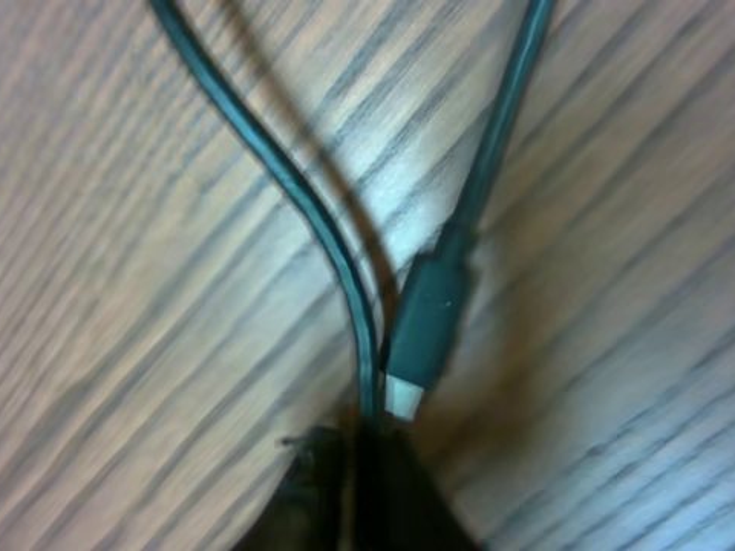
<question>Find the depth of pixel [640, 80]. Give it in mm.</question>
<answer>Roughly 84 mm from the viewpoint.</answer>
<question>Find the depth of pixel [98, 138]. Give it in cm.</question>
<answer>That's 10.8 cm.</answer>
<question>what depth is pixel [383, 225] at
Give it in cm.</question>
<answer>Around 9.7 cm.</answer>
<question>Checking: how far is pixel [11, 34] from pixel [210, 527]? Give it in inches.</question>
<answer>Approximately 4.7 in.</answer>
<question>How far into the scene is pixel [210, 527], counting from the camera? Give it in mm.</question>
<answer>Depth: 114 mm.</answer>
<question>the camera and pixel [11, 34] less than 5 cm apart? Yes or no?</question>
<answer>No.</answer>
